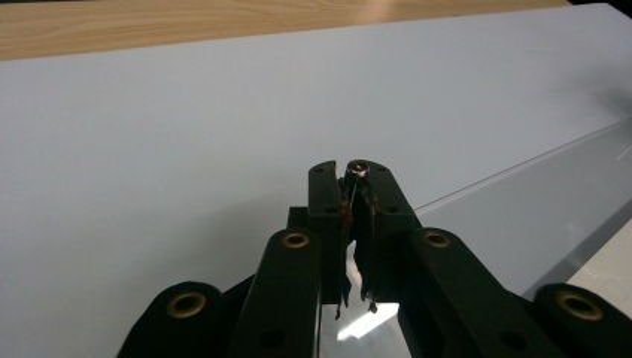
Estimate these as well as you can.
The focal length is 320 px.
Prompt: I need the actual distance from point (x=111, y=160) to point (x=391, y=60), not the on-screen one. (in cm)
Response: 19.5 centimetres

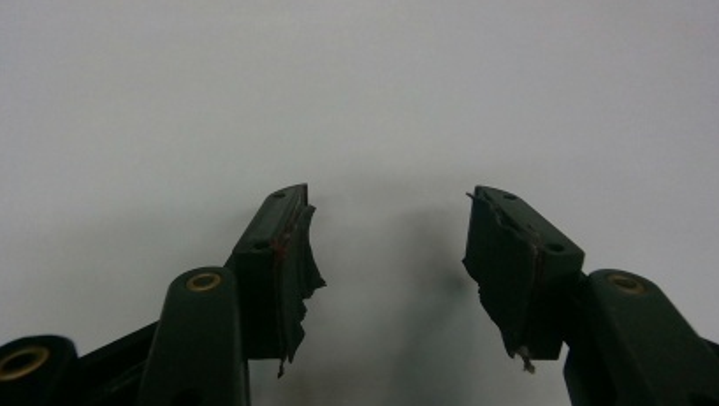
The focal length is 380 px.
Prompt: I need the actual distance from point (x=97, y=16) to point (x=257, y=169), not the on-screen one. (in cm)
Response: 11.5 centimetres

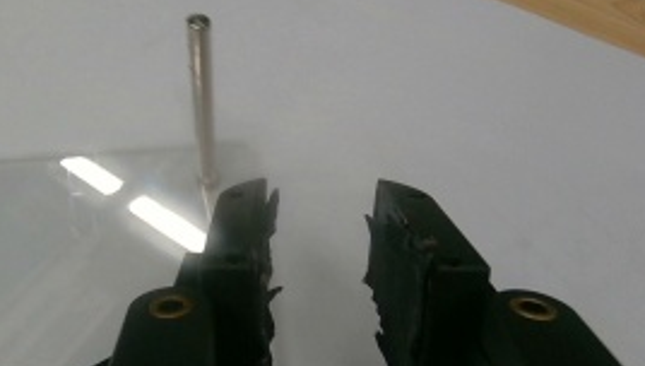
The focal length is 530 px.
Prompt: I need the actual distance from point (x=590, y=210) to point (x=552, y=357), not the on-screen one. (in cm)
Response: 15.5 centimetres

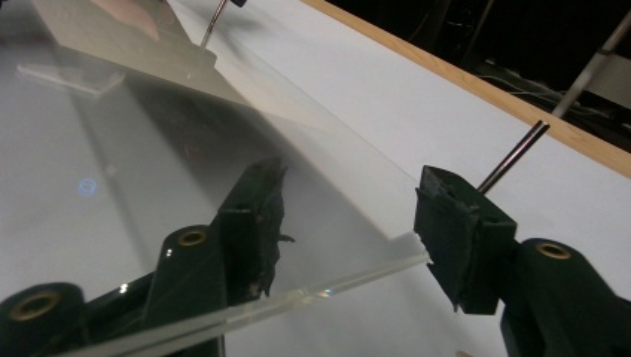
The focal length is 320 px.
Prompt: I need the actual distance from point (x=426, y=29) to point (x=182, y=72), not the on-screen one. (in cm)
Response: 140.9 centimetres

